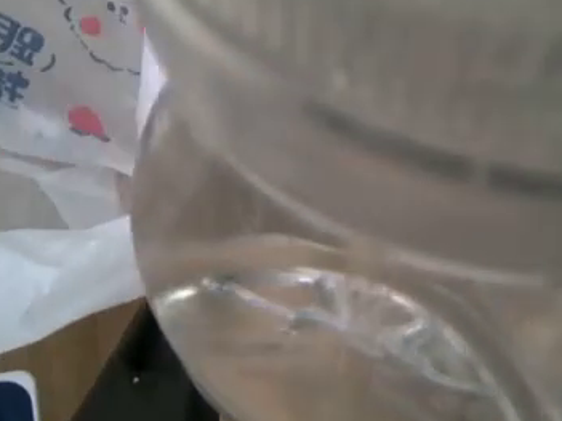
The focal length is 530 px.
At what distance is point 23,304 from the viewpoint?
0.25 meters

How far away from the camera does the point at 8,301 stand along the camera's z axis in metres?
0.25

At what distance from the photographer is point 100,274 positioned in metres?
0.29

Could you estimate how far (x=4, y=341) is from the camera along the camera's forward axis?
0.25 metres

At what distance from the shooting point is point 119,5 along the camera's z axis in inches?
13.05

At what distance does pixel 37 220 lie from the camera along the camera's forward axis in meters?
0.28

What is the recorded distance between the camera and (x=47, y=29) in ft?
1.07

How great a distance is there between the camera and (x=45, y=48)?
0.33 meters

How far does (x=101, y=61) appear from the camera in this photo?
339 mm
